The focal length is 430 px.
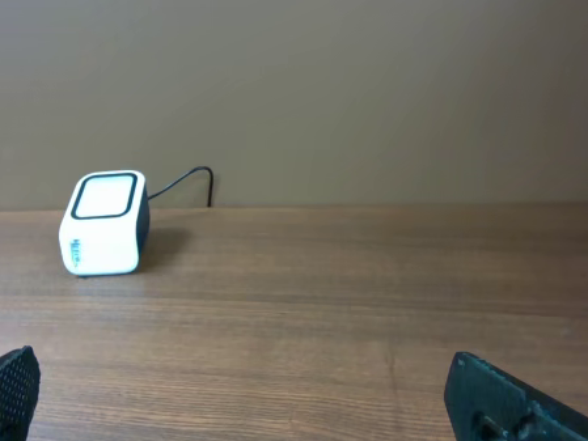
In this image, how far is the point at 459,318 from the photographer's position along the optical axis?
0.403 m

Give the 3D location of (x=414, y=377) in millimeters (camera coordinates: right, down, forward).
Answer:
(91, 120, 339)

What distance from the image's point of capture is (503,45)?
1.758 ft

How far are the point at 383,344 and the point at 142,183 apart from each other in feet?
1.087

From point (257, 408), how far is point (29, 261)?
0.373m

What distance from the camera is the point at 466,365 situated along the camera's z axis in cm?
9.2

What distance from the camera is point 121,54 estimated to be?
0.536 meters

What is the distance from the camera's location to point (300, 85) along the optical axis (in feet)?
1.824

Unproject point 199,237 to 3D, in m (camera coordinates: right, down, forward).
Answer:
(-0.125, 0.022, 0.549)

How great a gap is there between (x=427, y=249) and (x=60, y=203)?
1.776 ft

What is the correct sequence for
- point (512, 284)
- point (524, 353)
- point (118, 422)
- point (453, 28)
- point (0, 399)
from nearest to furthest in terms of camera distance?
point (0, 399)
point (118, 422)
point (524, 353)
point (512, 284)
point (453, 28)

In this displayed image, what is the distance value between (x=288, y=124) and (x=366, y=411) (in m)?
0.383

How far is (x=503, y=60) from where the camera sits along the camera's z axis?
54.4cm

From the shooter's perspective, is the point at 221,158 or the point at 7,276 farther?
the point at 221,158

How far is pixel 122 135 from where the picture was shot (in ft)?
1.924

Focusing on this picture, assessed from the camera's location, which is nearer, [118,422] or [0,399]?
[0,399]

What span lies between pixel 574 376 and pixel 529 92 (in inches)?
14.20

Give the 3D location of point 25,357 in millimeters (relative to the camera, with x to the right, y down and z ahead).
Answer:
(-57, 29, 84)

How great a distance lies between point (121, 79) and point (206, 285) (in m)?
0.314

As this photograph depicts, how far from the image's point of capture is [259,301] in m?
0.425

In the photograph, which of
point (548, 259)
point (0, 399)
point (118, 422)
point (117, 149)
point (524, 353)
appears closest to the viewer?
point (0, 399)

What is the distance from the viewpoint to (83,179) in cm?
50.8
